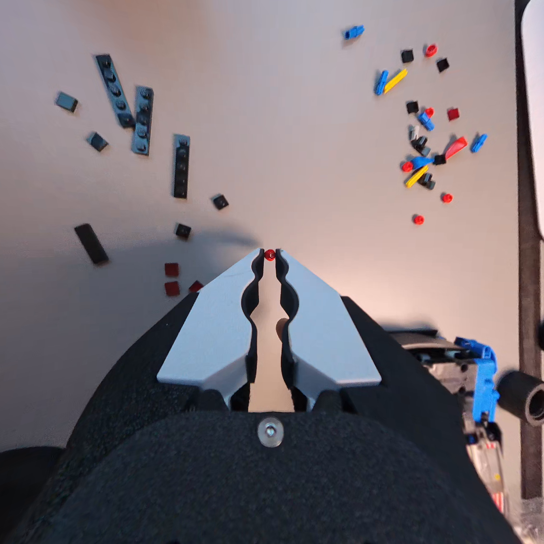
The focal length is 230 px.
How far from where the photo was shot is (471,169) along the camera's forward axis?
7.95 inches

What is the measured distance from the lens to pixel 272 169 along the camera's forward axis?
165 millimetres

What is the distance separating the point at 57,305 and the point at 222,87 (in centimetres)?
17.6

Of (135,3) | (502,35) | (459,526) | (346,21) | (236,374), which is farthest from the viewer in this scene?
(502,35)

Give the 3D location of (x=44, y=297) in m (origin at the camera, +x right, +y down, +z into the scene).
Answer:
(-0.139, 0.016, 0.140)

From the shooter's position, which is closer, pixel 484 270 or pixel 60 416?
pixel 60 416

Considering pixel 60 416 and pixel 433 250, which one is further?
pixel 433 250

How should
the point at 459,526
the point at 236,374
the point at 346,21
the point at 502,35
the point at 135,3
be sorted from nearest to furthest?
the point at 459,526 < the point at 236,374 < the point at 135,3 < the point at 346,21 < the point at 502,35

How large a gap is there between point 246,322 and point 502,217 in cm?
27.0

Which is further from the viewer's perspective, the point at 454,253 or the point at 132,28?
the point at 454,253

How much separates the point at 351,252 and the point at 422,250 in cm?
6.9

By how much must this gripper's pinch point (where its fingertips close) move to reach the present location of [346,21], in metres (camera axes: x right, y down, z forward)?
(0.055, -0.169, 0.015)

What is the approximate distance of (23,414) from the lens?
142mm

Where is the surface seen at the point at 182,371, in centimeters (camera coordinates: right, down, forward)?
(-2.6, 2.9, 6.6)

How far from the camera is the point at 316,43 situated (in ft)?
0.54

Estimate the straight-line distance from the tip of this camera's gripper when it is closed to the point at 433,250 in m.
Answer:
0.15

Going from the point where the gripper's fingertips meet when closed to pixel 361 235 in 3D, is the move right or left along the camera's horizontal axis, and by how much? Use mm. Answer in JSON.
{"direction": "right", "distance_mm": 72}

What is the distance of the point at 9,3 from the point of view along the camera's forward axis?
12.5cm

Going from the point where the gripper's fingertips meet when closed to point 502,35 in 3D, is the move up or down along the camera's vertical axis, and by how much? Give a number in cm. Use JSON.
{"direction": "up", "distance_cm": 19.0}

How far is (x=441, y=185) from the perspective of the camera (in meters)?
0.20

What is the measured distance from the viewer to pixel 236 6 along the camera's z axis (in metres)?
0.15

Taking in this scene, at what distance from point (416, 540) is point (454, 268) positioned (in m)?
0.23

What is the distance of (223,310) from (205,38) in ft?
0.59

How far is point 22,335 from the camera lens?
0.14 m

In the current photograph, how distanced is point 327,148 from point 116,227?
15.8 cm

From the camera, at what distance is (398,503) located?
1.59 inches

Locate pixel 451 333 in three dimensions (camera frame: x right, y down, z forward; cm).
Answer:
(16.6, 5.7, 21.2)
